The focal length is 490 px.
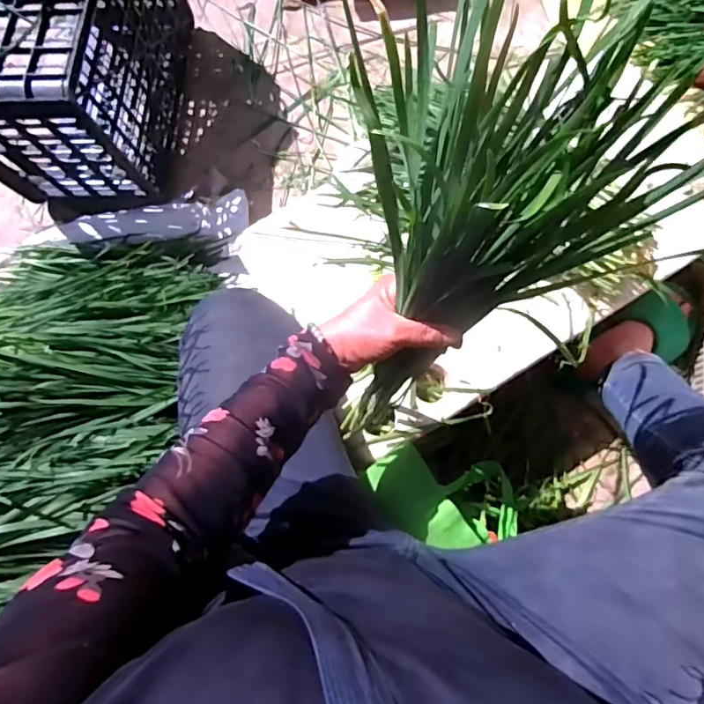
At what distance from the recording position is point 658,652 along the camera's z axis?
1.343ft

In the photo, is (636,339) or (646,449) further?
(636,339)

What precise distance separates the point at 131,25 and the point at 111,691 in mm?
941

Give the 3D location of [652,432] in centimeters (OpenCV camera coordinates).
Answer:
(33.9, 8.4, 57.4)

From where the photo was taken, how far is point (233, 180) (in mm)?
948

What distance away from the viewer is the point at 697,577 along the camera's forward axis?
420mm

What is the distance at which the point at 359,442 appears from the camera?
625 mm

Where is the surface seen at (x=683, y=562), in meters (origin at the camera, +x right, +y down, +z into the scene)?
(0.268, 0.164, 0.425)

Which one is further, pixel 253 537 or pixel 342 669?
pixel 253 537

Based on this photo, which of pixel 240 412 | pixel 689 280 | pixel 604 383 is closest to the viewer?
pixel 240 412

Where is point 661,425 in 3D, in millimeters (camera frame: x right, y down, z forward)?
(347, 76, 568)

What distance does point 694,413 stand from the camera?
21.49 inches

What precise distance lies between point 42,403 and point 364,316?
54.2cm

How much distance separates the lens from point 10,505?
0.69 meters

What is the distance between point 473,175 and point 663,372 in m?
0.50

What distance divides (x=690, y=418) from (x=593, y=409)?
0.30 meters

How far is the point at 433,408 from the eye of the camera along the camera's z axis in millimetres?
643

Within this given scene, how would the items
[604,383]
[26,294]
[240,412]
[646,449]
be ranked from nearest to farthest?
[240,412] → [646,449] → [604,383] → [26,294]

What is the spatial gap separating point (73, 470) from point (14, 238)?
0.54 m

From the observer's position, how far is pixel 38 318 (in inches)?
29.91

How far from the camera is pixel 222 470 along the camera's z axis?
367 mm

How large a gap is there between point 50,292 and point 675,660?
0.89 m

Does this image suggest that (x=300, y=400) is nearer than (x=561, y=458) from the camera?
Yes
